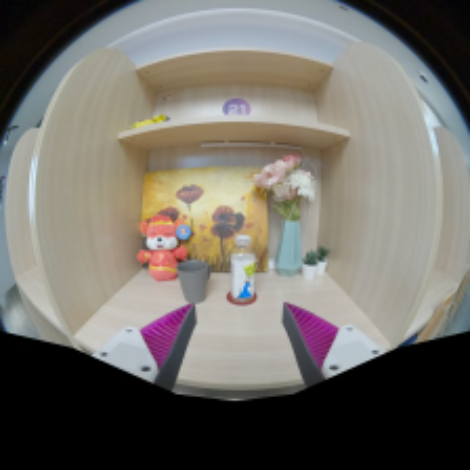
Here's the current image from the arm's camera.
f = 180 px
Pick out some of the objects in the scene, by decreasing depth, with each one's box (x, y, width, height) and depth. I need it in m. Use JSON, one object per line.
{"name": "yellow flower painting", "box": [143, 166, 126, 107], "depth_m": 0.670}
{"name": "small potted plant", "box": [317, 245, 15, 30], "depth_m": 0.644}
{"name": "small potted plant", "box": [302, 250, 15, 31], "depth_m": 0.618}
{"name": "teal vase", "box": [275, 220, 27, 57], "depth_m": 0.611}
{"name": "red plush toy", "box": [136, 216, 55, 65], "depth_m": 0.587}
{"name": "pink and white flowers", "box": [254, 155, 61, 65], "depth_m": 0.550}
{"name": "clear plastic bottle", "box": [231, 235, 25, 67], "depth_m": 0.466}
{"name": "gray cup", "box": [178, 260, 32, 44], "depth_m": 0.443}

